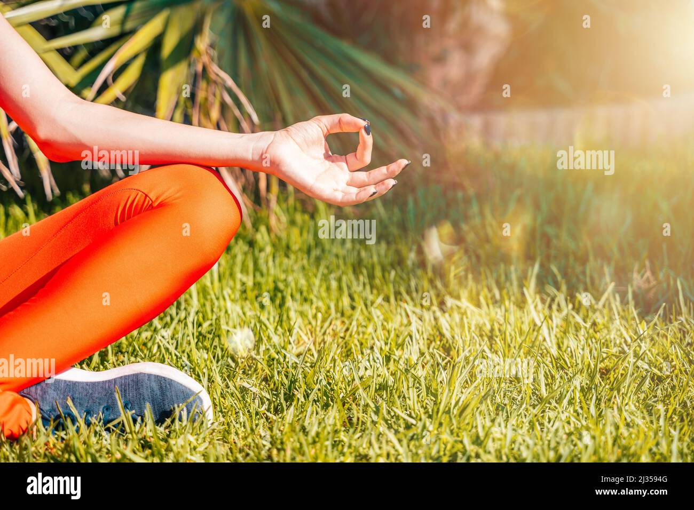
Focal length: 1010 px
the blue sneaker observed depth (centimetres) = 115.5
